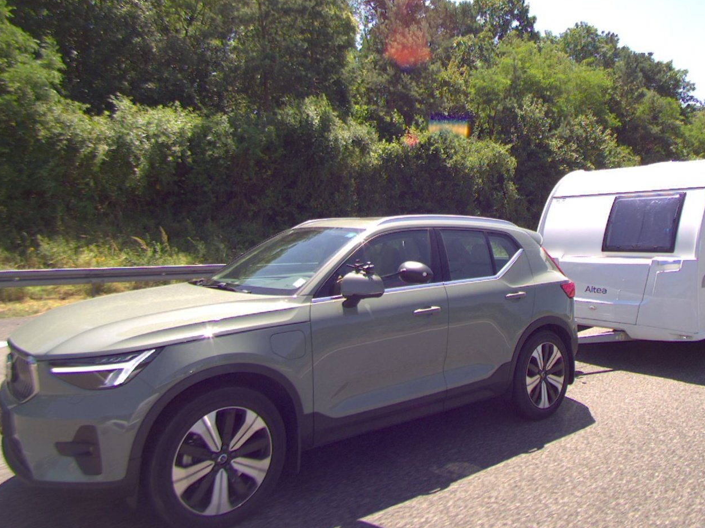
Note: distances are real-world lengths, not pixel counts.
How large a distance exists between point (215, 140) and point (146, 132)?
6.88 ft

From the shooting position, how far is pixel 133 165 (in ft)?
57.7

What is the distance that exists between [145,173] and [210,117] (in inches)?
110

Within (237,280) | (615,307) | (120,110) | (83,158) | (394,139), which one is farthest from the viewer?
(394,139)

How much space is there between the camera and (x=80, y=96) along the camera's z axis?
2029 cm

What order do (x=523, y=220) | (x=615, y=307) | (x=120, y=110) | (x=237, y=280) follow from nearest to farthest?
(x=237, y=280) → (x=523, y=220) → (x=615, y=307) → (x=120, y=110)

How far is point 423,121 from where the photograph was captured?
2389cm

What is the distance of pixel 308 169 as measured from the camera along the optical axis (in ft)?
65.4

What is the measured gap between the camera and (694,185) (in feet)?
20.7

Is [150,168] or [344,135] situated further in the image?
[344,135]

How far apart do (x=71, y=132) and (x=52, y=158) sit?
2.68 feet

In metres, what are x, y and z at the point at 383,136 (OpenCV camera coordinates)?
(1.36, -5.36, 24.20)

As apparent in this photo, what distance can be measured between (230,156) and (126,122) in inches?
121

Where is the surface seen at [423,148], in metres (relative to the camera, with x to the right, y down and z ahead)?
(2.98, -4.60, 22.95)

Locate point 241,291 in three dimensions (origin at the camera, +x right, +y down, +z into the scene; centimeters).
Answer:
(-71, 17, 374)

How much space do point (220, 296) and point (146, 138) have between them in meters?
15.3

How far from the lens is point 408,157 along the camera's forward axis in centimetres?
2216

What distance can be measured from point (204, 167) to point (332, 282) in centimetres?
1514

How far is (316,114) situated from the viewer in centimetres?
1929

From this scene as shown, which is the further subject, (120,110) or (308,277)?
(120,110)

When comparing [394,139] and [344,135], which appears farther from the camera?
[394,139]

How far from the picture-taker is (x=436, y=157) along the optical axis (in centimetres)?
2290

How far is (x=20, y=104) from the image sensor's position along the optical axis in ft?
52.8
